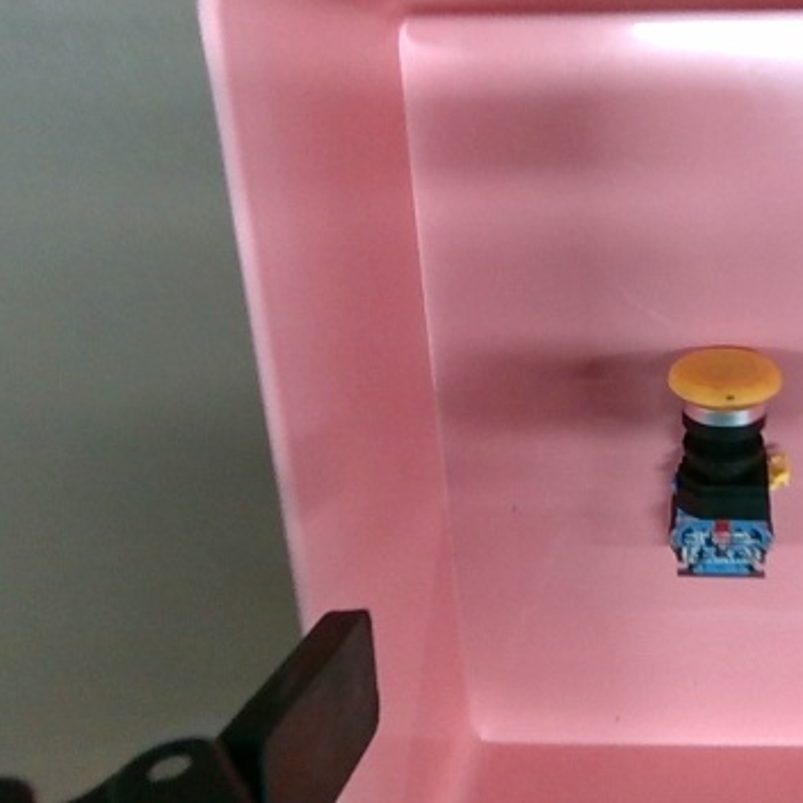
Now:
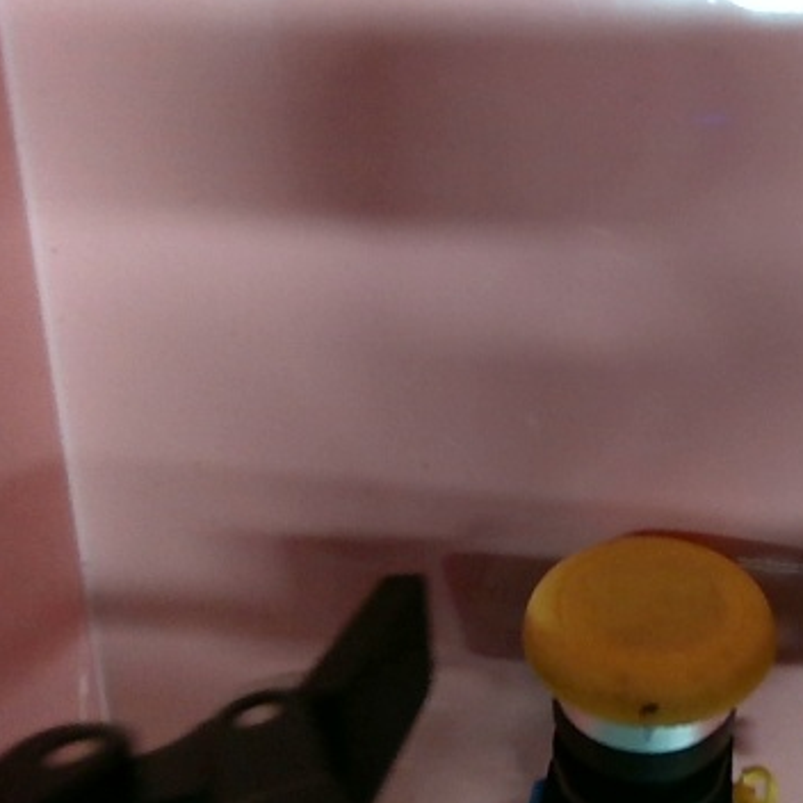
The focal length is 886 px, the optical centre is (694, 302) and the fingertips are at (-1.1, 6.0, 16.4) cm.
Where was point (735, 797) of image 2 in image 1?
[767, 459]
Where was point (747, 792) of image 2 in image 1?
[772, 456]
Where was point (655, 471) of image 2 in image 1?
[716, 315]
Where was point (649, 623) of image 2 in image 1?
[726, 370]
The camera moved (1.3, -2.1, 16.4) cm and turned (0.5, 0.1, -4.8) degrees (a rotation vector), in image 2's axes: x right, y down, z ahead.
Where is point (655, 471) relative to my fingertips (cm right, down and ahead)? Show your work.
Match in image 1: (716, 315)
Lens distortion: small
With the camera's turn undone = (716, 315) rotated by (-0.5, -0.1, 4.8) degrees = (713, 324)
Parallax in y = 324 - 471 = -147 px
Pixels from centre = 324 - 302 = 22 px
Depth = (focal length * move down - pixels from centre * move ahead) / parallax = (886 * (-2.1) - 22 * 16.4) / (-147) = (-1860.6 - 360.8) / (-147) = -2221.4 / (-147) = 15.1 cm
Right of the camera = (x - centre x) * depth / focal length = (655 - 694) * 15.1 / 886 = -0.7 cm
Down from the camera = (y - centre y) * depth / focal length = (471 - 302) * 15.1 / 886 = 2.9 cm
Offset = (right, down, depth) - fingertips = (-0.7, 2.9, 15.1) - (-1.1, 6.0, 16.4) = (0.4, -3.1, -1.3) cm
Between the fingers? no
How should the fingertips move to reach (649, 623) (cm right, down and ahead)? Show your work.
Match in image 1: (726, 370)
Lens distortion: small
With the camera's turn undone = (726, 370) rotated by (-0.5, -0.1, 4.8) degrees = (718, 380)
Parallax in y = 380 - 623 = -243 px
Pixels from centre = 380 - 302 = 78 px
Depth = (focal length * move down - pixels from centre * move ahead) / parallax = (886 * (-2.1) - 78 * 16.4) / (-243) = (-1860.6 - 1279.2) / (-243) = -3139.8 / (-243) = 12.9 cm
Right of the camera = (x - centre x) * depth / focal length = (649 - 694) * 12.9 / 886 = -0.7 cm
Down from the camera = (y - centre y) * depth / focal length = (623 - 302) * 12.9 / 886 = 4.7 cm
Offset = (right, down, depth) - fingertips = (-0.7, 4.7, 12.9) - (-1.1, 6.0, 16.4) = (0.4, -1.3, -3.5) cm
Between the fingers? maybe
